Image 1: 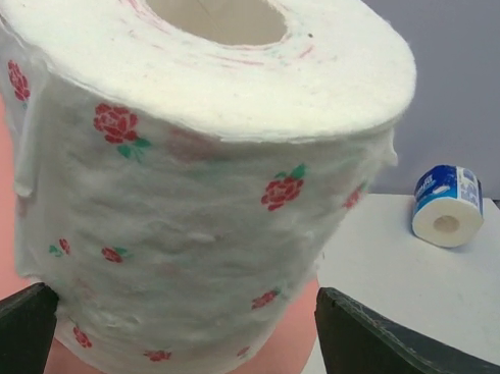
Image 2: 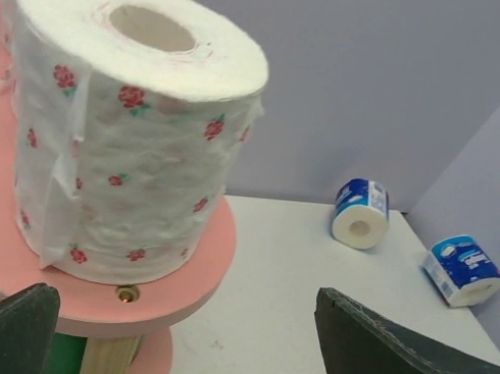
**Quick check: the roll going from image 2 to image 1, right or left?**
Right

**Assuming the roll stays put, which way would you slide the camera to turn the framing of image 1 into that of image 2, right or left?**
Right

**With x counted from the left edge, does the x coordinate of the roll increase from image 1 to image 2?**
No

